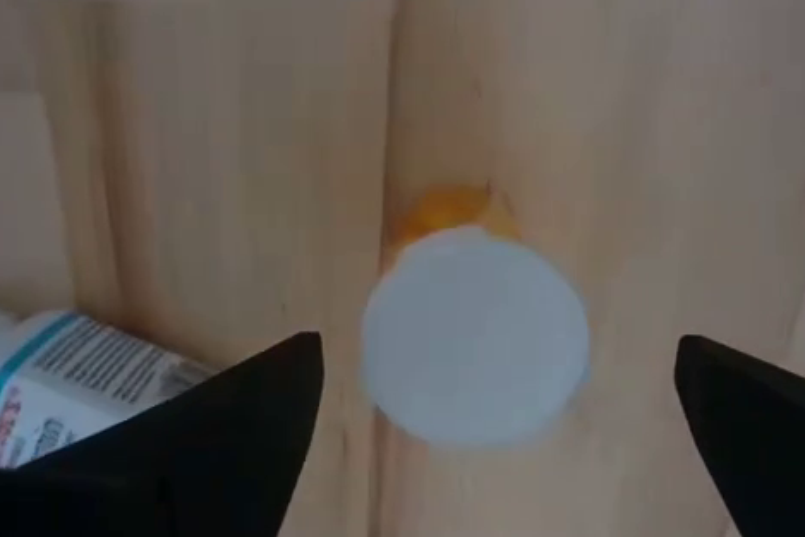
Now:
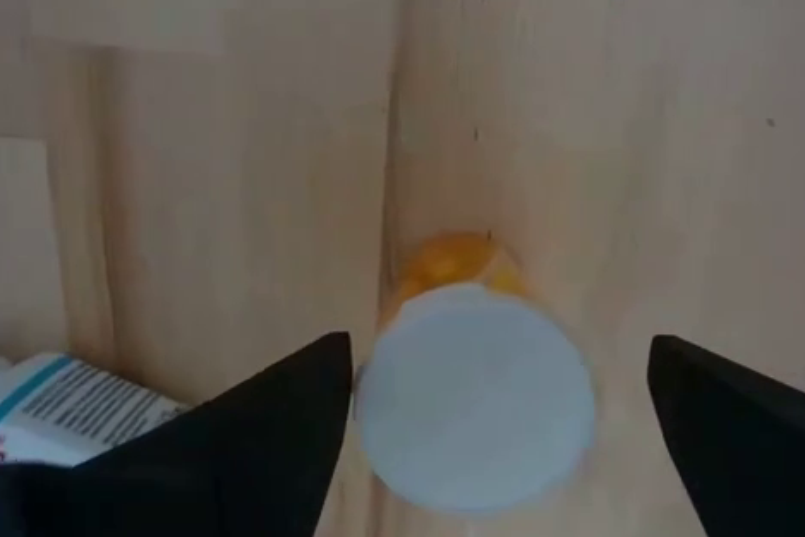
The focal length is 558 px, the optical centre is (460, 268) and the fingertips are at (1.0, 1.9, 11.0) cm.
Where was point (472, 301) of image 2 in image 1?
[470, 244]
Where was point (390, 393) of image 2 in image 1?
[389, 336]
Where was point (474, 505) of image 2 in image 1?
[470, 441]
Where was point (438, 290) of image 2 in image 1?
[437, 234]
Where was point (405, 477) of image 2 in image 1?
[405, 411]
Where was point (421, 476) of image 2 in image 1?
[420, 410]
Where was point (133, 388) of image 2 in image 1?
[138, 344]
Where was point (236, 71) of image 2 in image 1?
[234, 22]
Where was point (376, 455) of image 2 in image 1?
[378, 391]
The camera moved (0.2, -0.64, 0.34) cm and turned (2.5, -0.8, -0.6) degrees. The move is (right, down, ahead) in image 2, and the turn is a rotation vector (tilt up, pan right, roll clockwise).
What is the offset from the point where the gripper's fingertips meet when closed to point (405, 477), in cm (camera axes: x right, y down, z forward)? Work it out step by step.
In image 1: (405, 411)
Lens distortion: small
Without the rotation = (405, 411) rotated by (-2.5, 0.8, 0.6) degrees = (411, 436)
Parallax in y = 436 - 477 = -41 px
Pixels from centre = 436 - 268 = 168 px
Depth = (focal length * move down - pixels from centre * move ahead) / parallax = (558 * (-0.64) - 168 * 0.34) / (-41) = (-357.12 - 57.12) / (-41) = -414.24 / (-41) = 10.1 cm
Right of the camera = (x - centre x) * depth / focal length = (405 - 460) * 10.1 / 558 = -1.0 cm
Down from the camera = (y - centre y) * depth / focal length = (477 - 268) * 10.1 / 558 = 3.8 cm
From the fingertips = (right, down, depth) - fingertips = (-1.0, 3.8, 10.1) - (1.0, 1.9, 11.0) = (-2.0, 1.9, -0.9) cm
Between the fingers? maybe
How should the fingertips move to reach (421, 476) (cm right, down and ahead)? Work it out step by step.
In image 1: (420, 410)
Lens distortion: small
Without the rotation = (420, 410) rotated by (-2.5, 0.8, 0.6) degrees = (426, 436)
Parallax in y = 436 - 476 = -40 px
Pixels from centre = 436 - 268 = 168 px
Depth = (focal length * move down - pixels from centre * move ahead) / parallax = (558 * (-0.64) - 168 * 0.34) / (-40) = (-357.12 - 57.12) / (-40) = -414.24 / (-40) = 10.4 cm
Right of the camera = (x - centre x) * depth / focal length = (421 - 460) * 10.4 / 558 = -0.7 cm
Down from the camera = (y - centre y) * depth / focal length = (476 - 268) * 10.4 / 558 = 3.9 cm
From the fingertips = (right, down, depth) - fingertips = (-0.7, 3.9, 10.4) - (1.0, 1.9, 11.0) = (-1.7, 2.0, -0.6) cm
Between the fingers? maybe
